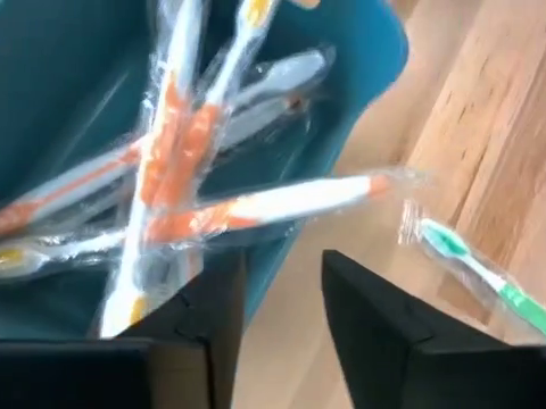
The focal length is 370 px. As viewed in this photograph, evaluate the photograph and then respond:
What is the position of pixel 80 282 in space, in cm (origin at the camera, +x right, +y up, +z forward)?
(-9.2, -3.7, 17.0)

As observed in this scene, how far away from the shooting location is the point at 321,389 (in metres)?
0.200

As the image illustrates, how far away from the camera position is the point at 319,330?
0.206 meters

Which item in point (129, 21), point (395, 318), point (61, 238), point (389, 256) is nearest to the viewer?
point (395, 318)

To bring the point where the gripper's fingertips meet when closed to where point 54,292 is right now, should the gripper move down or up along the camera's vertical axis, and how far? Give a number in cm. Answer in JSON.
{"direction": "down", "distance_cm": 2.1}

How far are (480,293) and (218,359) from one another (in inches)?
8.50

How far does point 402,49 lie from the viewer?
15.6 cm

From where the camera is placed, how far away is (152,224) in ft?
0.505

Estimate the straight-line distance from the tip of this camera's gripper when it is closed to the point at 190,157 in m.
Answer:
0.073

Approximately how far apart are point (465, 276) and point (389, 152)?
0.295 feet

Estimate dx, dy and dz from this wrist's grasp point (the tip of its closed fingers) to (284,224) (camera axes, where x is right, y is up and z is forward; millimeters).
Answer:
(1, 11, 54)

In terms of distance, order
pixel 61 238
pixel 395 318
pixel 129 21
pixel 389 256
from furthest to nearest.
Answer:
pixel 389 256 > pixel 129 21 > pixel 61 238 > pixel 395 318

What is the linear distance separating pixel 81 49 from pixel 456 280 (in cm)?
24.3

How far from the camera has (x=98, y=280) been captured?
17.3 cm

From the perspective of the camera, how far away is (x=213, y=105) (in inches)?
5.89

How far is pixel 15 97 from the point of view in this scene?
0.145m

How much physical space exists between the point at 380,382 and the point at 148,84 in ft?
0.609

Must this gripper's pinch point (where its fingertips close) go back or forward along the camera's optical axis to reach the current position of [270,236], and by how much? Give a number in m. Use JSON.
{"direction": "forward", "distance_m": 0.052}

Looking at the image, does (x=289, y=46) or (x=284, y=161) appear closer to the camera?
(x=289, y=46)

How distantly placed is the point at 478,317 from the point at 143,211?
8.11 inches

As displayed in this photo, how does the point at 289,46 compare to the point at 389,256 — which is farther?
the point at 389,256

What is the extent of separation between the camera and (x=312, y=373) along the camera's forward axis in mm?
200

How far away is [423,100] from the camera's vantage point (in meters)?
0.252

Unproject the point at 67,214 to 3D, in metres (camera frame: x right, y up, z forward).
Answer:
(-0.091, -0.004, 0.157)

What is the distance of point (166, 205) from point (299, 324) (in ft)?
0.331

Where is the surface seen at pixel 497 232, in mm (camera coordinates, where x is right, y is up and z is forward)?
(144, -18, 245)
